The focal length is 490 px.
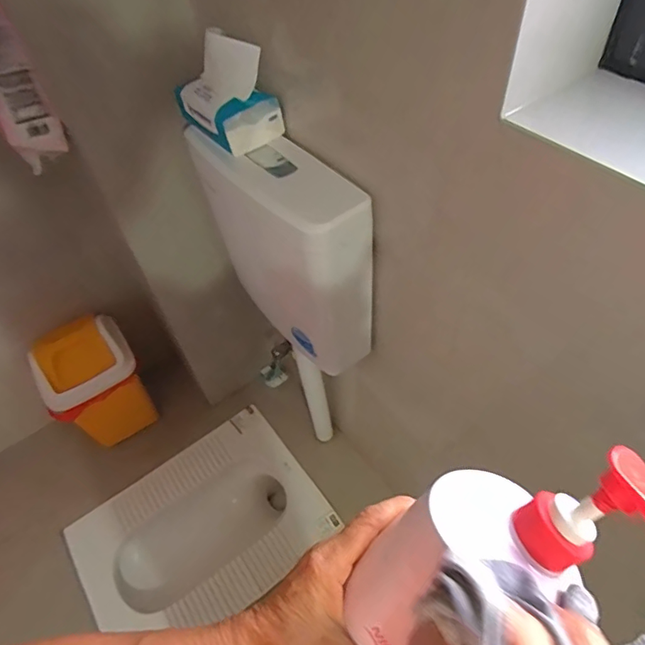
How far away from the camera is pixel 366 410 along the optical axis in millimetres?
1316

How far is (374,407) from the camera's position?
4.303 ft

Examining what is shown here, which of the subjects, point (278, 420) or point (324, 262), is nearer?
point (324, 262)

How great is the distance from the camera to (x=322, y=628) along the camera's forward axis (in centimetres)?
28.6

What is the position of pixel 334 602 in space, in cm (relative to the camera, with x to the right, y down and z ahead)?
(0.7, 16.9, 29.5)

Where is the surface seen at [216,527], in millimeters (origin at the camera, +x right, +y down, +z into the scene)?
(-285, 550, 1312)

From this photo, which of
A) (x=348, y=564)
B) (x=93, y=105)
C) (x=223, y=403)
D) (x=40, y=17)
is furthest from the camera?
(x=223, y=403)

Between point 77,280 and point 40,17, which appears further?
point 77,280

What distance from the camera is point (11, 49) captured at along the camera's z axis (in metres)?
0.76

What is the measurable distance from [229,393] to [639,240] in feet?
3.53

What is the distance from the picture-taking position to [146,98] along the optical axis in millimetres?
1210

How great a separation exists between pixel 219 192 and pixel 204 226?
30.8 centimetres

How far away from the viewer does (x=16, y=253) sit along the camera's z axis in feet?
4.55

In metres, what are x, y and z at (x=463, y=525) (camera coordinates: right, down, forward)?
(0.076, 0.110, 0.263)

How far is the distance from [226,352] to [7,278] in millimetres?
693

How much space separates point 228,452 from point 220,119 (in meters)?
0.96

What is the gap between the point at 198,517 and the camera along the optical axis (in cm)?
132.0

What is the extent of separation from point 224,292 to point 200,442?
459 mm

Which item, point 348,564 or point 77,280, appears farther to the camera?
point 77,280

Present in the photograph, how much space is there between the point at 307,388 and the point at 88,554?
0.72 metres

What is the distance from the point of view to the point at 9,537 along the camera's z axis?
1.25 meters

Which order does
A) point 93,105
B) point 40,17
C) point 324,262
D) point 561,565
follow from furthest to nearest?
1. point 93,105
2. point 40,17
3. point 324,262
4. point 561,565

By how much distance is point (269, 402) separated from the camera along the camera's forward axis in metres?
1.43
